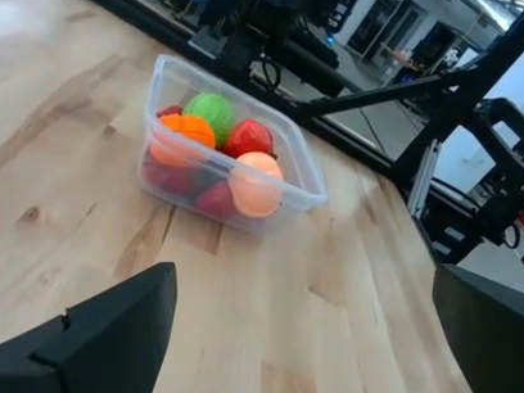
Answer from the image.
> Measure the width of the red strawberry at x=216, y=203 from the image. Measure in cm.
3
